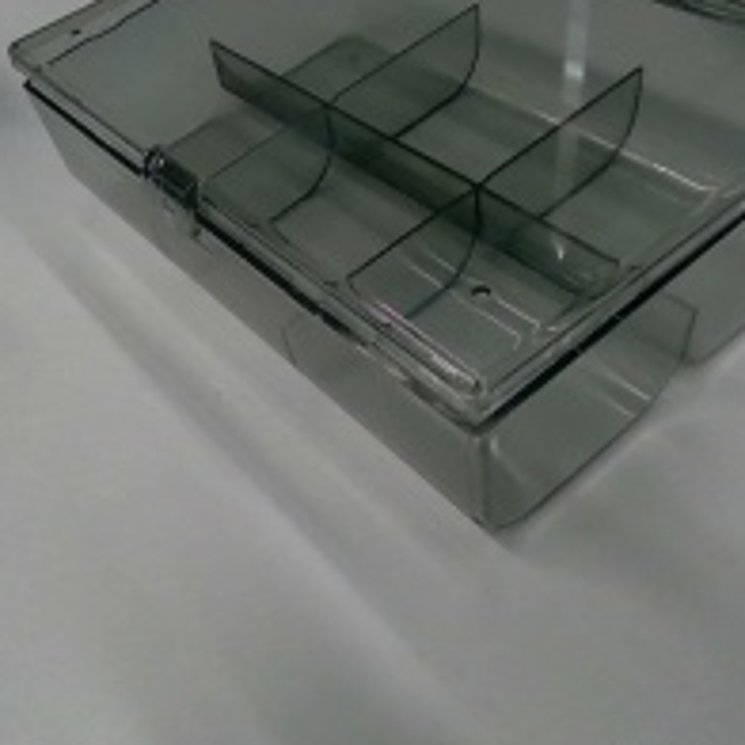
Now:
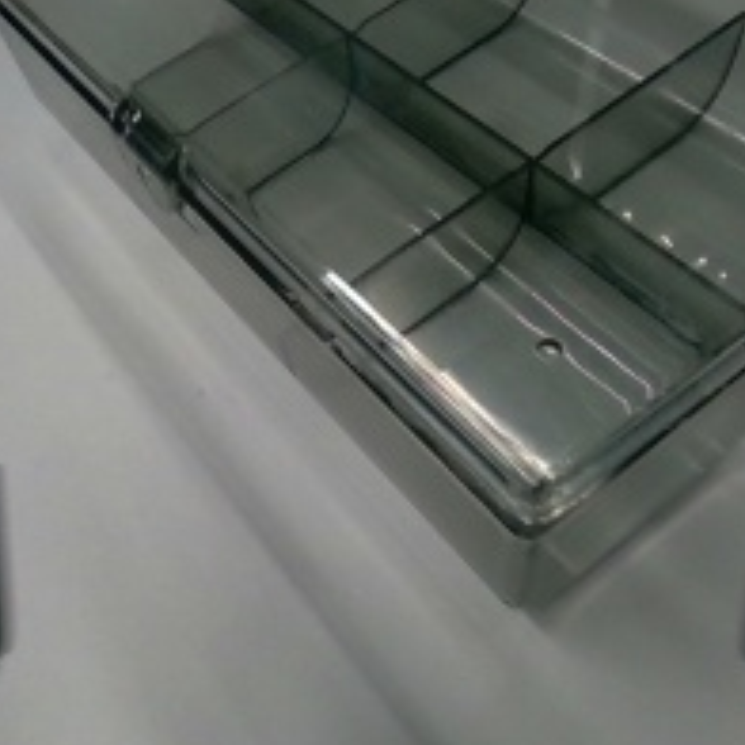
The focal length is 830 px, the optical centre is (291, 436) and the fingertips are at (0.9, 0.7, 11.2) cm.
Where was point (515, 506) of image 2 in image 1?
[460, 402]
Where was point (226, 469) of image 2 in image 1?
[241, 449]
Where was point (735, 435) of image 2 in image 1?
[654, 386]
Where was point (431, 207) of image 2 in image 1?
[402, 234]
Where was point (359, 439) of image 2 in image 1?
[349, 407]
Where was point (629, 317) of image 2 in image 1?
[561, 300]
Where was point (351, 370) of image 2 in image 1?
[336, 327]
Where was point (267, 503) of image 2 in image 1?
[277, 472]
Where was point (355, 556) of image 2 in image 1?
[351, 505]
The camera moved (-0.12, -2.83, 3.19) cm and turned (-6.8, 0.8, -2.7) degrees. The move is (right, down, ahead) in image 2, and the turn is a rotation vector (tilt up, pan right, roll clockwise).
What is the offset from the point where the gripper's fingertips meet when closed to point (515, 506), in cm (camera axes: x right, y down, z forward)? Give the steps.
In image 1: (460, 402)
Lens distortion: small
With the camera's turn undone = (460, 402) rotated by (6.8, -0.8, 2.7) degrees = (454, 310)
Shift in y = 310 - 506 = -196 px
Pixels from centre = 310 - 436 = -126 px
Depth = (focal length * move down - pixels from centre * move ahead) / shift = (830 * (-2.83) - (-126) * 3.19) / (-196) = (-2348.9 - (-401.94)) / (-196) = -1946.96 / (-196) = 9.9 cm
Right of the camera = (x - centre x) * depth / focal length = (515 - 291) * 9.9 / 830 = 2.7 cm
Down from the camera = (y - centre y) * depth / focal length = (506 - 436) * 9.9 / 830 = 0.8 cm
Offset = (right, down, depth) - fingertips = (2.7, 0.8, 9.9) - (0.9, 0.7, 11.2) = (1.8, 0.1, -1.3) cm
Is that point where the fingertips would close? yes
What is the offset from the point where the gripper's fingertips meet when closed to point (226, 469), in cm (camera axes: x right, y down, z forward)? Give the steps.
In image 1: (241, 449)
Lens distortion: small
With the camera's turn undone = (241, 449) rotated by (6.8, -0.8, 2.7) degrees = (231, 348)
Shift in y = 348 - 469 = -121 px
Pixels from centre = 348 - 436 = -88 px
Depth = (focal length * move down - pixels from centre * move ahead) / shift = (830 * (-2.83) - (-88) * 3.19) / (-121) = (-2348.9 - (-280.72)) / (-121) = -2068.18 / (-121) = 17.1 cm
Right of the camera = (x - centre x) * depth / focal length = (226 - 291) * 17.1 / 830 = -1.3 cm
Down from the camera = (y - centre y) * depth / focal length = (469 - 436) * 17.1 / 830 = 0.7 cm
Offset = (right, down, depth) - fingertips = (-1.3, 0.7, 17.1) - (0.9, 0.7, 11.2) = (-2.2, 0.0, 5.9) cm
Is that point where the fingertips would close? no
